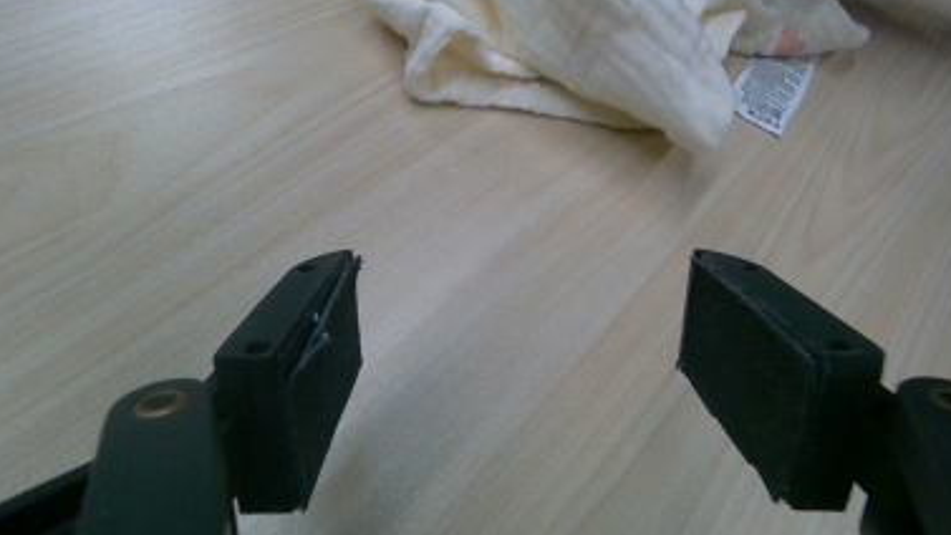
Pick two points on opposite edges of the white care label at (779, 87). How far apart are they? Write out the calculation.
Real size ≈ 2.7 cm
Edge pixels: (746, 71), (800, 98)
Size in the image = √((800 − 746)² + (98 − 71)²) = 60 px
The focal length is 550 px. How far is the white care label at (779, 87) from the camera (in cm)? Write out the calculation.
Depth = focal length × real size / size in the image = 550 × 2.7 / 60 = 24.8 cm
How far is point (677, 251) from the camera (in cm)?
18.6
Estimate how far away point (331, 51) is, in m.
0.206
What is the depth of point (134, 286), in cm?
14.5
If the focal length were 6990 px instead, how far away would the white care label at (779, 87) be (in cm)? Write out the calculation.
Depth = focal length × real size / size in the image = 6990 × 2.7 / 60 = 314.6 cm
